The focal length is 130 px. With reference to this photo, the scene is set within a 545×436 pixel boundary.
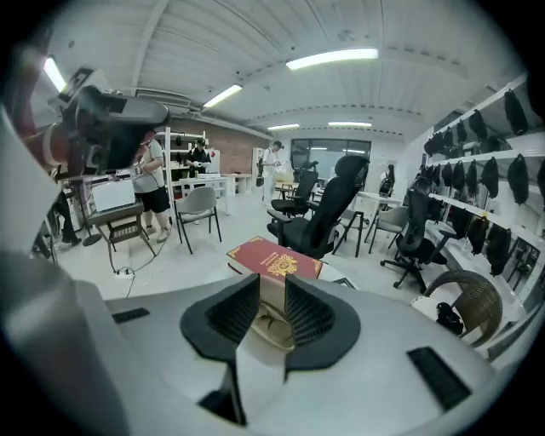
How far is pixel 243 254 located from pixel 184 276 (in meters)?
1.14

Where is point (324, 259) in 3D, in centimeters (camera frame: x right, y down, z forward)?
(65.8, 56.8, 149.6)

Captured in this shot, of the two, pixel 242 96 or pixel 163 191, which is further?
pixel 242 96

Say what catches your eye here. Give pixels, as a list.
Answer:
- glasses [270, 328]

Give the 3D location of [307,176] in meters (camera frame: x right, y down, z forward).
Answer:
(0.587, -0.621, 2.041)

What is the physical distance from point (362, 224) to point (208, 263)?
1.84m

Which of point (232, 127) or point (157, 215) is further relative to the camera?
point (232, 127)

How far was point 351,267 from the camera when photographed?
1.34 meters

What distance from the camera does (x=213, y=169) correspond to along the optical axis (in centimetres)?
358.5

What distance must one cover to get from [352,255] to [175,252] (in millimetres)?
2334

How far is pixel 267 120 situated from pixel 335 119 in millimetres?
2234

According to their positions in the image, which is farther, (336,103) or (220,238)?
(336,103)

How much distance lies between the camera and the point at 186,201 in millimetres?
1160

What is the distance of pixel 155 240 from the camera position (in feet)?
4.89

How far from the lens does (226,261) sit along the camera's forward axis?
1.38 m

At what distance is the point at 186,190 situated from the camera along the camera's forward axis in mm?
2162

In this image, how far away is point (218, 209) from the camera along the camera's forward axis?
299.7 cm

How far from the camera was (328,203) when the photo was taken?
0.76 m
